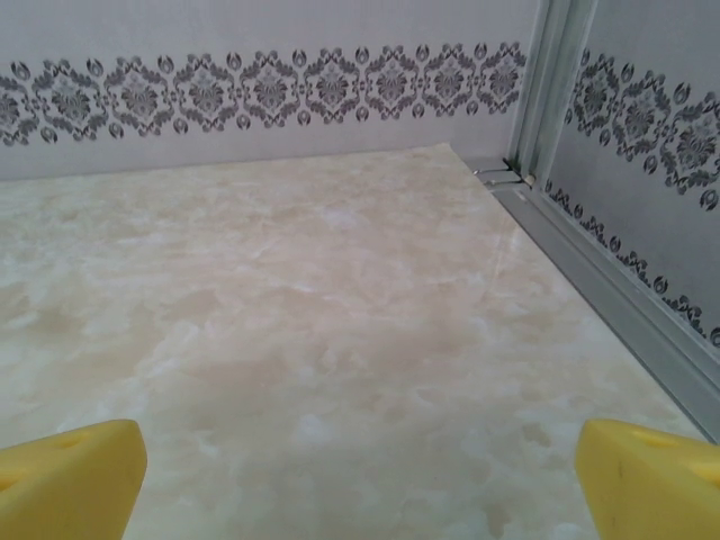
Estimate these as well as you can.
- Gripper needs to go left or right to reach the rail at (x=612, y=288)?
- Pretty sure it's right.
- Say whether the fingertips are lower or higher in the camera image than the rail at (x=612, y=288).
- The fingertips are lower in the camera image.
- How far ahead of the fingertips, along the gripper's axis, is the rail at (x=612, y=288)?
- I'd say 27 centimeters.
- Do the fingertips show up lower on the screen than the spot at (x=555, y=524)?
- No.
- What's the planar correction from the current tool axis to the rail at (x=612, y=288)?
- You'd move 22 centimeters to the right and 10 centimeters down.
